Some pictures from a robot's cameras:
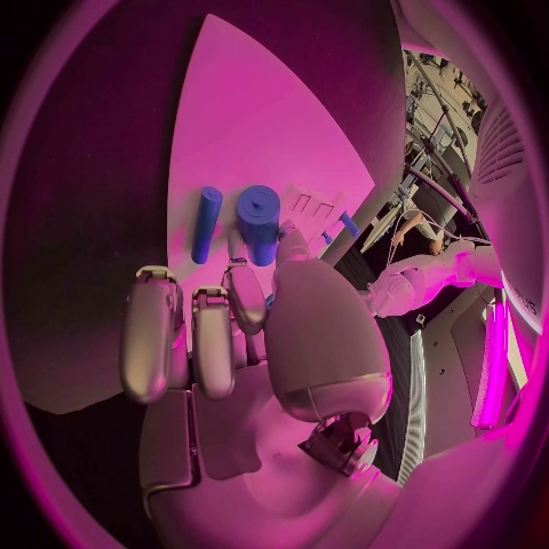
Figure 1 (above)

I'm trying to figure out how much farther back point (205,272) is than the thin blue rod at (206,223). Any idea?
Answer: 6.1 centimeters more distance.
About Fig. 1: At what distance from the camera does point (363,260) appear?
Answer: Its depth is about 213.3 centimeters.
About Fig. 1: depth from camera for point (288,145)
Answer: Maybe 10.9 centimeters.
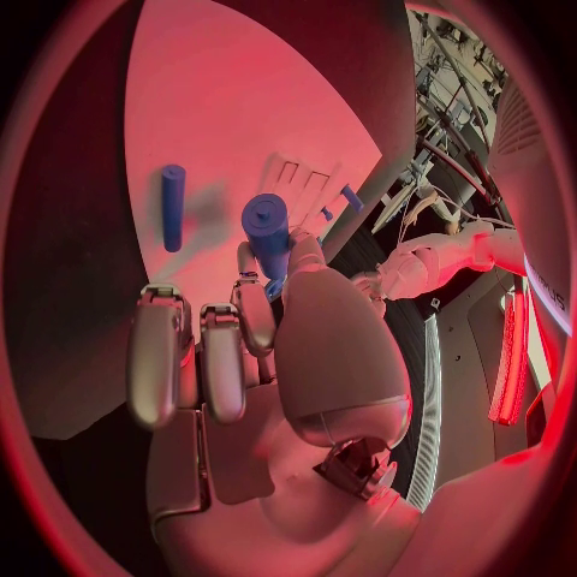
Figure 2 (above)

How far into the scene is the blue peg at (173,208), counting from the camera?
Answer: 8.1 centimeters from the camera.
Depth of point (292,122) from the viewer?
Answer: 10.7 centimeters.
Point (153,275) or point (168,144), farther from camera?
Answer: I'd go with point (153,275).
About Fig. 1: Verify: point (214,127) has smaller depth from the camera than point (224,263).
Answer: Yes.
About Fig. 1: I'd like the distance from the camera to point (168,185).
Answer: Roughly 7.5 centimeters.
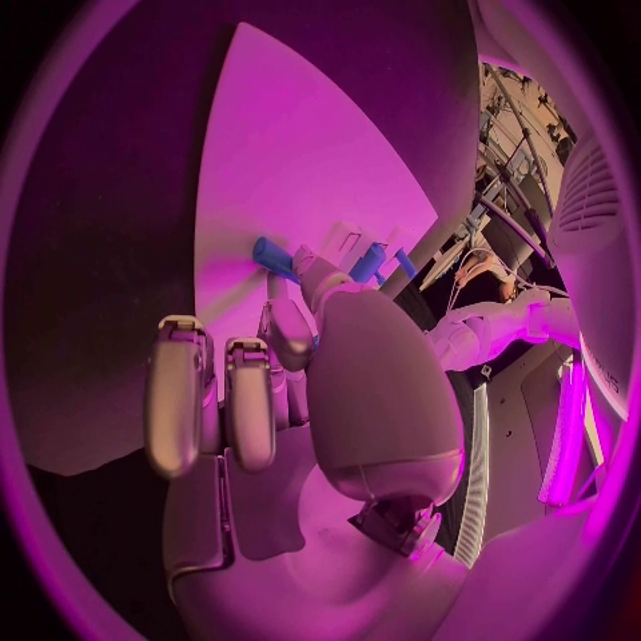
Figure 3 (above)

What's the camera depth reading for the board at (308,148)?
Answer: Close to 8.2 centimeters.
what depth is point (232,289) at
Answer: 12.8 centimeters from the camera.
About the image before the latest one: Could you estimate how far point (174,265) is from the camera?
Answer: Estimated at 13.3 centimeters.
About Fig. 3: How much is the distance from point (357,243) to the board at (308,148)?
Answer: They're about 9.3 centimeters apart.
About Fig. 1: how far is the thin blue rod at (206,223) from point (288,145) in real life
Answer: About 8.2 centimeters.
